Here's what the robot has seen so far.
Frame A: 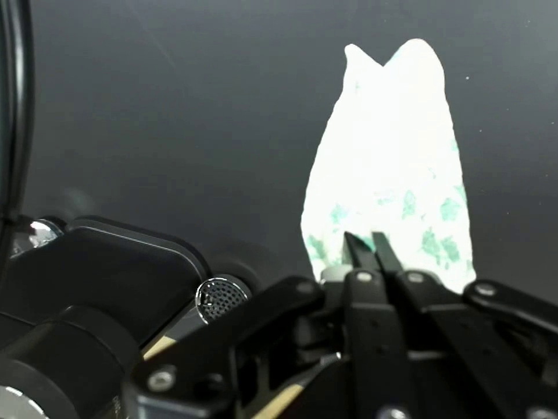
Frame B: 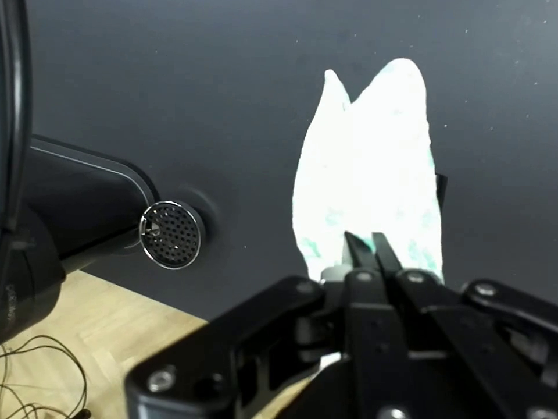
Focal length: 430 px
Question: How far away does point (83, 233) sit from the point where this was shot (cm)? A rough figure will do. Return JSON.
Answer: {"result_cm": 48}

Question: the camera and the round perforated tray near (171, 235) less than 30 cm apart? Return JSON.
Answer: {"result": false}

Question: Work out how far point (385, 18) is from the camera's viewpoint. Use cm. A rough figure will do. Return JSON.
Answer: {"result_cm": 45}

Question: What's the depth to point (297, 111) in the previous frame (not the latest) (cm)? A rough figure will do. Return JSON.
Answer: {"result_cm": 53}

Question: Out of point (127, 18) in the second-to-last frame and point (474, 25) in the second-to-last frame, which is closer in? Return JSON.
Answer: {"result": "point (474, 25) in the second-to-last frame"}

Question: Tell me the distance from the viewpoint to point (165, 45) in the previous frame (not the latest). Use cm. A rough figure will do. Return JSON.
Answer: {"result_cm": 56}

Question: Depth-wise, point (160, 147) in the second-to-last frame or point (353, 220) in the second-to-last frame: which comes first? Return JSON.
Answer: {"result": "point (353, 220) in the second-to-last frame"}

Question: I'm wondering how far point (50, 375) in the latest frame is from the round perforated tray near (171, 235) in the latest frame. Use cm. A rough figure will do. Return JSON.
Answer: {"result_cm": 166}

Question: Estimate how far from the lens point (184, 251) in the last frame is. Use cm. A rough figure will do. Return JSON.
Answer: {"result_cm": 56}

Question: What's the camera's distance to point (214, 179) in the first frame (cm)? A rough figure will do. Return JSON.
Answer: {"result_cm": 60}

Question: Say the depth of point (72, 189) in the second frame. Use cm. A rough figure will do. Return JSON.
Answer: {"result_cm": 51}

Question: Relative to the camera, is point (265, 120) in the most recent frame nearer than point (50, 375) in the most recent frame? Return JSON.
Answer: {"result": true}

